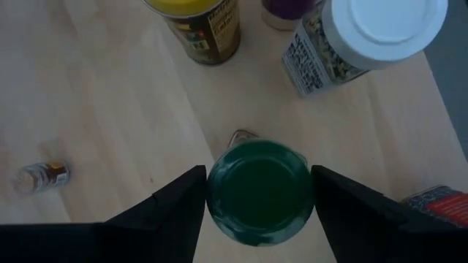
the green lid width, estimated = 4.1 cm
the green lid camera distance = 8.7 cm
